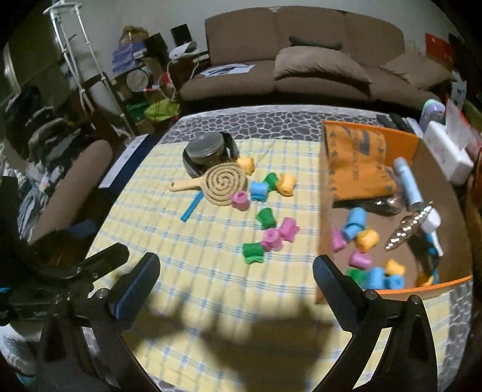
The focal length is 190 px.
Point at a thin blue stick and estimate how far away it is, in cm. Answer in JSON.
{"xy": [199, 195], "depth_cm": 35.4}
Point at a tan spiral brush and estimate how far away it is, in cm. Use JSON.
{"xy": [223, 180], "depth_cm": 34.0}
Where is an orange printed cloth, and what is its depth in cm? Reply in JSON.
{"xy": [357, 151], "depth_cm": 26.3}
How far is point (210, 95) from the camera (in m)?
0.97
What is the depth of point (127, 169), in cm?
77.1
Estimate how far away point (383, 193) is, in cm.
22.2
